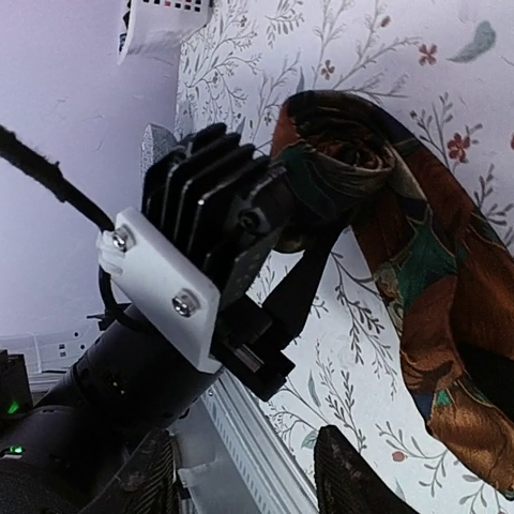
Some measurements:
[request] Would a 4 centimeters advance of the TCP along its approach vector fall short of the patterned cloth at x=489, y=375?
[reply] No.
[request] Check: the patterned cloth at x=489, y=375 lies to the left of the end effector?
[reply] No.
